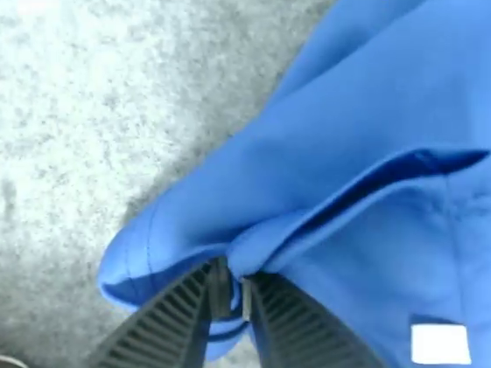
<question>Set the gripper width for the white tag seen at x=439, y=343: how wide is it (m)? Roughly is fine.</question>
<answer>Approx. 0.02 m.</answer>
